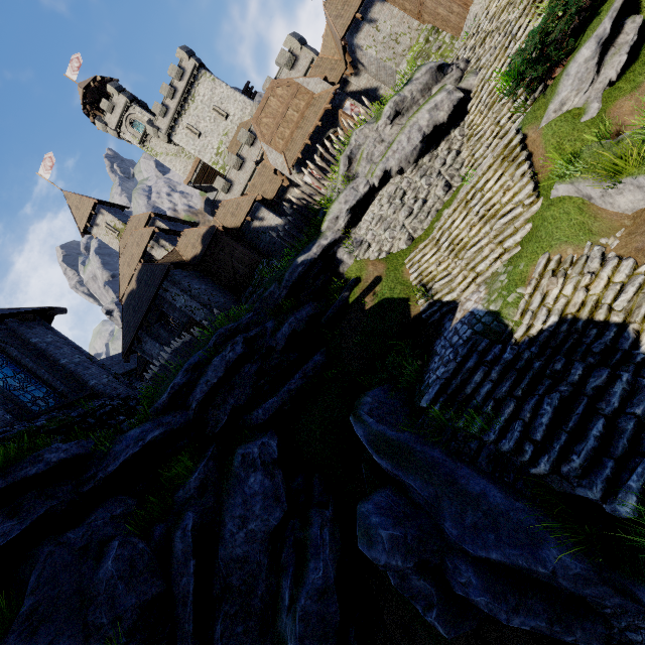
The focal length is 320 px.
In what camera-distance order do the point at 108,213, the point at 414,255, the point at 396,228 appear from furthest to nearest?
the point at 108,213 > the point at 396,228 > the point at 414,255

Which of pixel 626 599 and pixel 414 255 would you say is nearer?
pixel 626 599

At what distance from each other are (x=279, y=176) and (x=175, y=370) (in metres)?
17.8

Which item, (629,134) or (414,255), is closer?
(629,134)

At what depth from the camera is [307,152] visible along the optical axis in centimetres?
2300

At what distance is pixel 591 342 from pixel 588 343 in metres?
0.05

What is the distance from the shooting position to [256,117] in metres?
23.0

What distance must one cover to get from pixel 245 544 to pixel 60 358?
10787 mm

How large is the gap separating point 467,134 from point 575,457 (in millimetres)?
13552

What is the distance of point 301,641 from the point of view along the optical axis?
23.5ft

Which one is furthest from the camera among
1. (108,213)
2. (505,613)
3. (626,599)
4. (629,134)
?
(108,213)

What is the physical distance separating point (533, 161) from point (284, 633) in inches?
522

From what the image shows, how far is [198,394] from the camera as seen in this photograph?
10.7 meters

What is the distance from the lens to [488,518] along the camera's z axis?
5.53 meters

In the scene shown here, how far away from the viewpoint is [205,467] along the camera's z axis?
952 centimetres

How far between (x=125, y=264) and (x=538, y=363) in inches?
1204

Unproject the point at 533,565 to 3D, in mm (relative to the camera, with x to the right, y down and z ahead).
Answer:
(3220, 3712, 4918)

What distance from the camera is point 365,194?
48.2 ft

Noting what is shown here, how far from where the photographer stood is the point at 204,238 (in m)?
22.1

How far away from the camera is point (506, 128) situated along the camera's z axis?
10.9 metres

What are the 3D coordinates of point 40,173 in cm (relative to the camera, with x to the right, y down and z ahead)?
(-3082, -1626, 3528)

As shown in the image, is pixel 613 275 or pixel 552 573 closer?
pixel 552 573

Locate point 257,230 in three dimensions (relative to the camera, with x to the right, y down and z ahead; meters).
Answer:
(-4.93, -6.99, 24.44)
